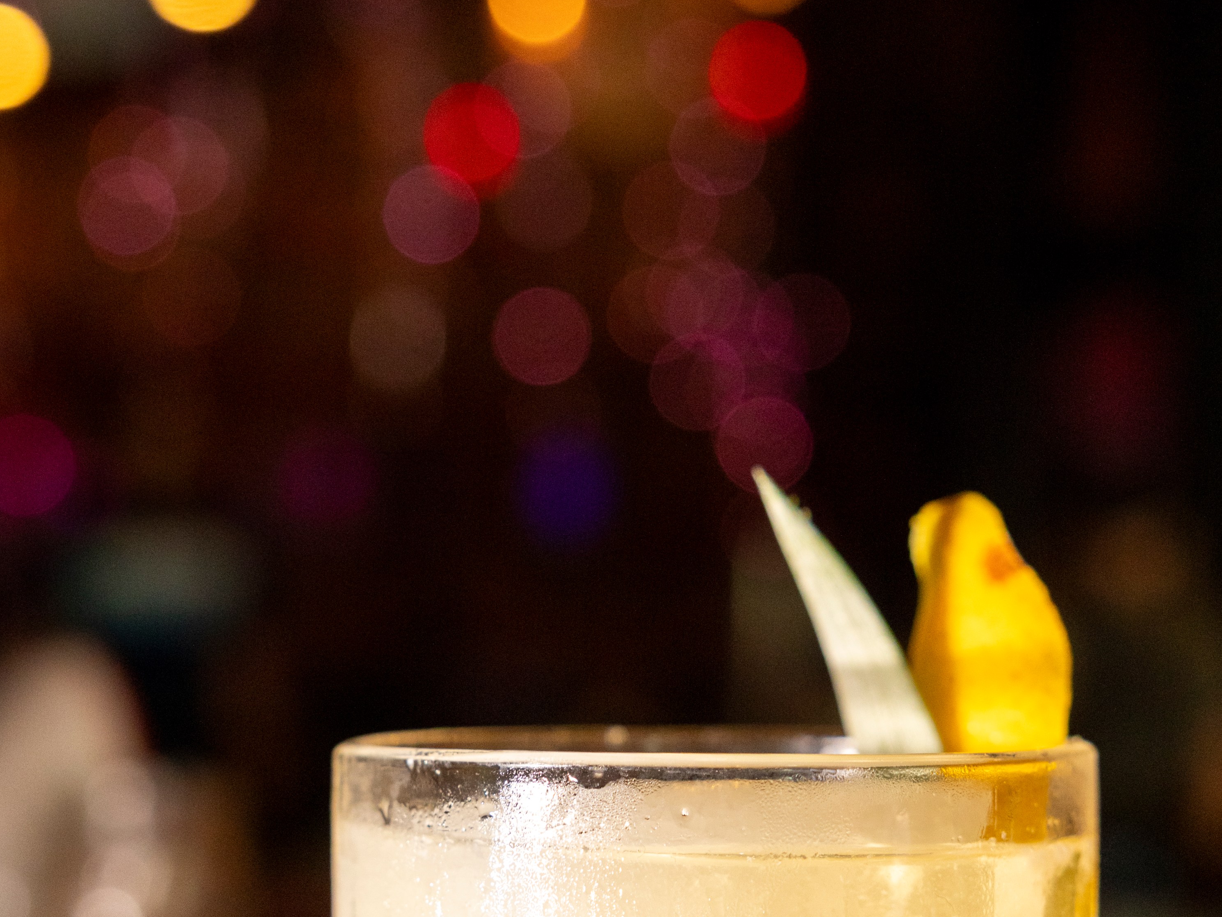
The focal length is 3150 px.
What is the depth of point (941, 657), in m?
0.333
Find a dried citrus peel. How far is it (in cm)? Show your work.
Pixel: (986, 633)
Endpoints: (947, 499), (1018, 749)
Apparent span = sqrt((1018 - 947)^2 + (749 - 499)^2) = 260 px
True span: about 2.7 cm
Depth = focal length * true span / apparent span = 3150 * 2.7 / 260 = 32.7 cm
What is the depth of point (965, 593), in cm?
32.7
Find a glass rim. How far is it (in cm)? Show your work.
Pixel: (678, 749)
Endpoints: (336, 749), (1088, 755)
Apparent span = sqrt((1088 - 336)^2 + (755 - 749)^2) = 752 px
True span: about 8.3 cm
Depth = focal length * true span / apparent span = 3150 * 8.3 / 752 = 34.8 cm
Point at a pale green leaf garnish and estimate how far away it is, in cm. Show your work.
Pixel: (851, 637)
Endpoints: (760, 468), (910, 751)
Apparent span = sqrt((910 - 760)^2 + (751 - 468)^2) = 320 px
True span: about 3.5 cm
Depth = focal length * true span / apparent span = 3150 * 3.5 / 320 = 34.5 cm
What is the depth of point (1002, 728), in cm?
33.3
